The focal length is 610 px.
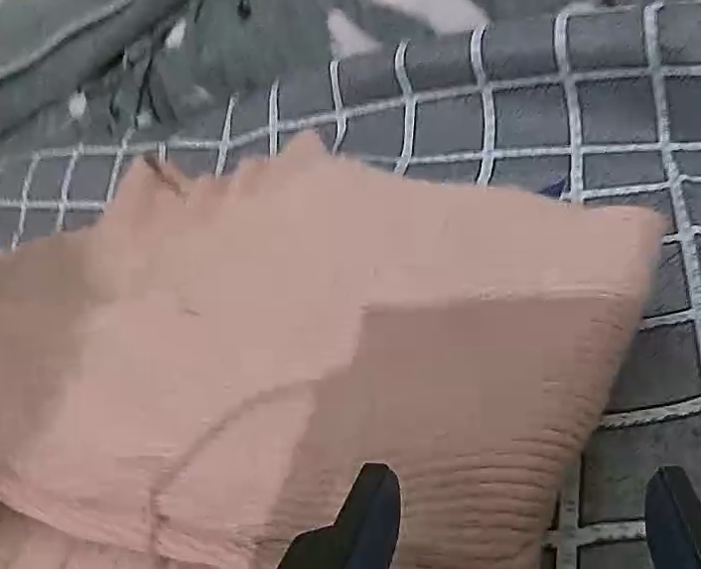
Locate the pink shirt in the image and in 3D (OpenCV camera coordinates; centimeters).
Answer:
(274, 364), at (-2.5, 2.5, 19.8)

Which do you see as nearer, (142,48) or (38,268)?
(38,268)

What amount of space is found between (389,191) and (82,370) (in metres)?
0.150

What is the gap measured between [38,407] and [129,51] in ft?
0.963

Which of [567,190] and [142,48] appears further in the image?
[142,48]

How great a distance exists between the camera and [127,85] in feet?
1.360

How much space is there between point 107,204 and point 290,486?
30.0 cm

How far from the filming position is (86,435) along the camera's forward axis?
0.647 feet

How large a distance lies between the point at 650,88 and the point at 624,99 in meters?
0.014

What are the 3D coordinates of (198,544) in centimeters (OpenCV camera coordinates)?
(-4.5, 6.8, 15.3)

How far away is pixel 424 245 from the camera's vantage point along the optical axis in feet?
0.741

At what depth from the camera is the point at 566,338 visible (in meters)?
0.159

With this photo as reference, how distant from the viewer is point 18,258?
0.360 metres

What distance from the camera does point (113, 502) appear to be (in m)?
0.171

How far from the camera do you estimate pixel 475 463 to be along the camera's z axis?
137 mm

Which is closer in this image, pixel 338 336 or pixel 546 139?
pixel 338 336

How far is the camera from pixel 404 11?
318 mm

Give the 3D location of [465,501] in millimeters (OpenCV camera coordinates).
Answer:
(25, 49, 131)
